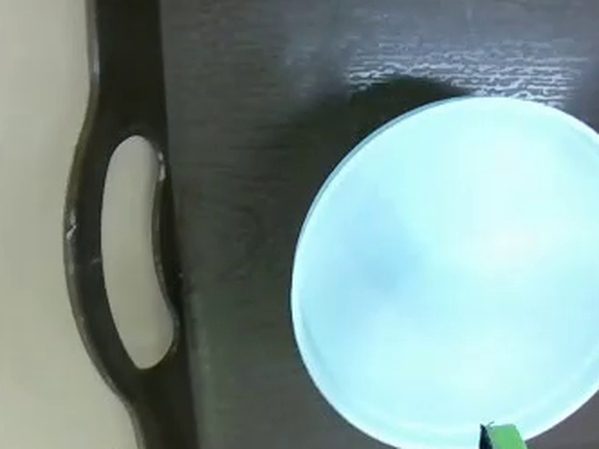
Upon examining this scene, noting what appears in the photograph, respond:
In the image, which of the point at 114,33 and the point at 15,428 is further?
the point at 15,428

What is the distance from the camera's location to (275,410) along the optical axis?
263 mm

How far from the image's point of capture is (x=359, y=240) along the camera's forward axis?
0.743 ft

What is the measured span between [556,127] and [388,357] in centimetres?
10.1

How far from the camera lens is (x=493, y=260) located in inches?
9.21

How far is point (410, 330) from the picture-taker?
235 millimetres

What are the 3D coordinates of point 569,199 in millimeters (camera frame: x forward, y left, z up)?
(224, -98, 9)

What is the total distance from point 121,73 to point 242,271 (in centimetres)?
8.6

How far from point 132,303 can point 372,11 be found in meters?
0.141

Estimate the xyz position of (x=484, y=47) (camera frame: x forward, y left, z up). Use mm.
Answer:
(231, -69, 65)

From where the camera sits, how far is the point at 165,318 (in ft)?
0.811

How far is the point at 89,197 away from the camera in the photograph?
226mm

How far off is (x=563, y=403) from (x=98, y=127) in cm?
19.7

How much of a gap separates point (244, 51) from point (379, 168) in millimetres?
62

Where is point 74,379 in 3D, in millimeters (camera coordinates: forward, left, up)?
(252, 91, -64)

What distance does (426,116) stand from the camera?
21.6 cm

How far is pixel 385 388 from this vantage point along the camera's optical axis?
22.6 centimetres

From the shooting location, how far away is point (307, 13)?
0.220 meters
